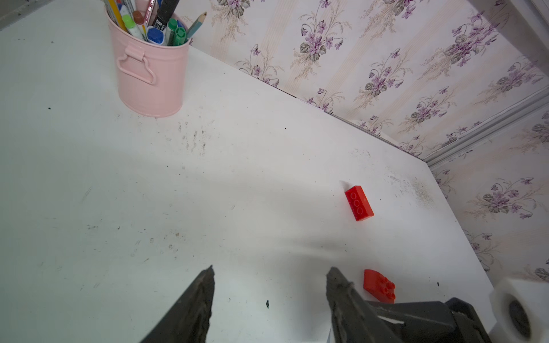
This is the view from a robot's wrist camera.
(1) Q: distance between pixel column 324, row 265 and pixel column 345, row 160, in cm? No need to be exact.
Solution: Around 28 centimeters.
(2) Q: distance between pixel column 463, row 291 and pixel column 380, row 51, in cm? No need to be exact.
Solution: Around 59 centimeters.
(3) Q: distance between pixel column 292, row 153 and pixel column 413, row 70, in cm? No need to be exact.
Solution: Around 45 centimeters.
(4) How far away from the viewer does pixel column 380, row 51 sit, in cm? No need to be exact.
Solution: It's 51 centimeters away.
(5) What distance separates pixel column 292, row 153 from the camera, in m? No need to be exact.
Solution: Pixel column 292, row 153 sits about 0.42 meters away.
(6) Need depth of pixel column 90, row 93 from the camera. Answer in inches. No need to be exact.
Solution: Estimated at 11 inches.
